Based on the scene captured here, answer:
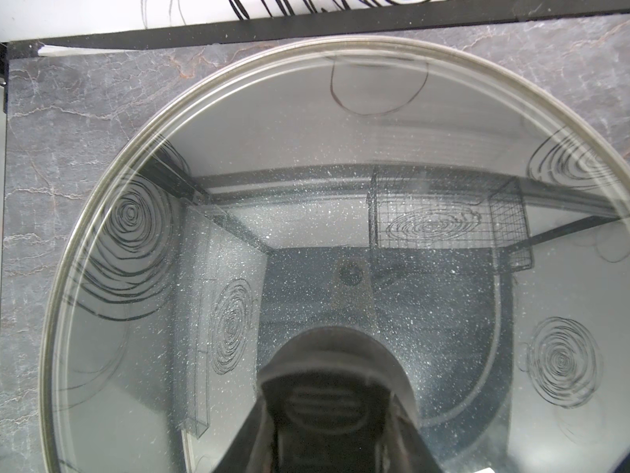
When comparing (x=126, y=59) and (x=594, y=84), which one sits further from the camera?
(x=126, y=59)

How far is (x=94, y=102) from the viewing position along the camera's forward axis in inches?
10.06

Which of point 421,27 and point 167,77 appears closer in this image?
point 421,27

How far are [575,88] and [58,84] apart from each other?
44.5 centimetres

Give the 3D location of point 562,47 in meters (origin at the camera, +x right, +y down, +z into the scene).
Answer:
(0.191, -0.136, 0.195)

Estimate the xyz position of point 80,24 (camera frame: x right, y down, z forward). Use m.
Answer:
(-0.229, -0.195, 0.273)

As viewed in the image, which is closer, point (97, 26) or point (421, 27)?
point (421, 27)

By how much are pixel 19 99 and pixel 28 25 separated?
7.5 cm

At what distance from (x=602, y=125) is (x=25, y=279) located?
503mm

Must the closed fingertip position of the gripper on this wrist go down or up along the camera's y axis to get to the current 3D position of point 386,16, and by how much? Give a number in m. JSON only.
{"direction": "up", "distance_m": 0.234}

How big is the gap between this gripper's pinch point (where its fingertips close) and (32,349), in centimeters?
31.0

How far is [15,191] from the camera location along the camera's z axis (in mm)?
263

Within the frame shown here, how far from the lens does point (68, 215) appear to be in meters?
0.25

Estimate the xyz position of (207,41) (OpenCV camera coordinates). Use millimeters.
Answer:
(-103, -176, 262)

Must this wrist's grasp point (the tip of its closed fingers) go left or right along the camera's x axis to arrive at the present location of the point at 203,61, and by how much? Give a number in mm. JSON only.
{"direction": "left", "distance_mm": 103}

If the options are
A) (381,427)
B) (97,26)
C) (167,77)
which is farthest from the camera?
(97,26)

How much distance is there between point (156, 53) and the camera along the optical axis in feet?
0.82

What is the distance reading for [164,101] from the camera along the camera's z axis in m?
0.24

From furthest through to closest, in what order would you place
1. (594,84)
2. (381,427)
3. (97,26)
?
(97,26) → (594,84) → (381,427)

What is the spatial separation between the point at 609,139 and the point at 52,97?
47.7cm

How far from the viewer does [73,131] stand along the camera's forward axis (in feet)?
0.84

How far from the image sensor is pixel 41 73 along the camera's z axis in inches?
10.47

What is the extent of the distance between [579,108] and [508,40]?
0.07 meters

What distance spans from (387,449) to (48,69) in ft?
1.28

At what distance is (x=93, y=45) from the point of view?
0.28 metres

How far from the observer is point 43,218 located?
25.7cm

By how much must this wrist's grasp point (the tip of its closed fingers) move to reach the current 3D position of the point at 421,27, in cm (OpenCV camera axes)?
(8.5, -21.6, 12.5)
